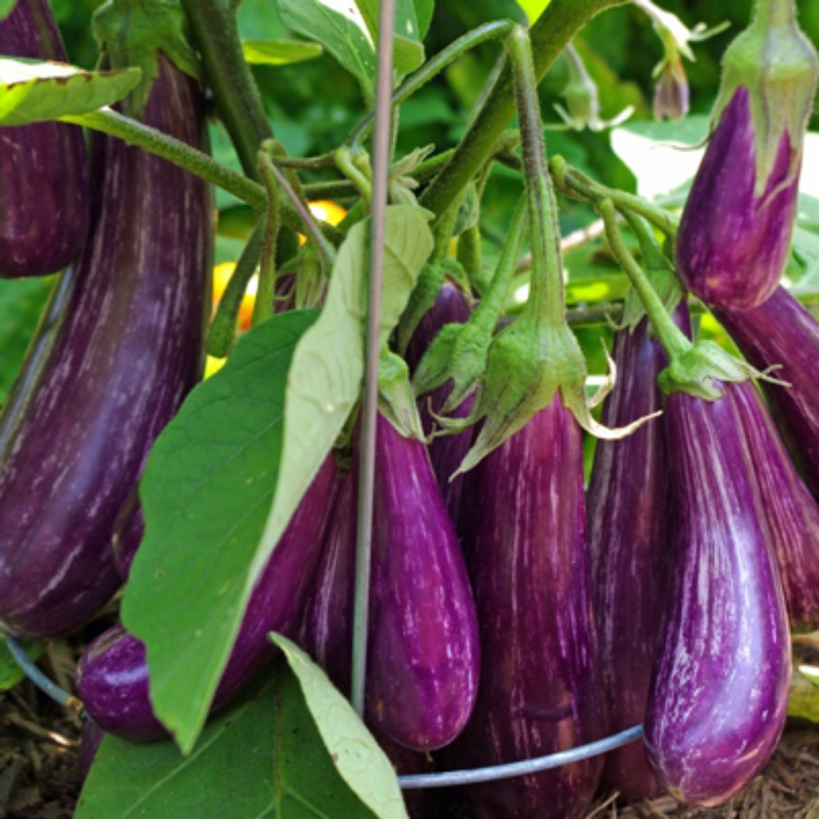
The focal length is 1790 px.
Set the gripper width for the green stem at x=538, y=190: how wide is it?
=> roughly 0.8 cm
Please, the length of the green stem at x=538, y=190?
=> Somewhere around 9.3 cm.
How do the plant stem at x=644, y=286 and the green leaf at x=207, y=521 compare, which is closer to the camera?
=> That's the green leaf.
